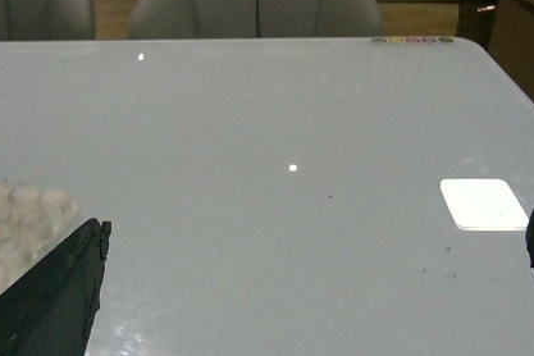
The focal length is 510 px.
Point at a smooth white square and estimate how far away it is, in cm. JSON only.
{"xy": [485, 205], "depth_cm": 50.5}
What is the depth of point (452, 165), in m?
0.563
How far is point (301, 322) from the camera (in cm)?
39.2
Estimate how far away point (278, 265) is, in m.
0.442
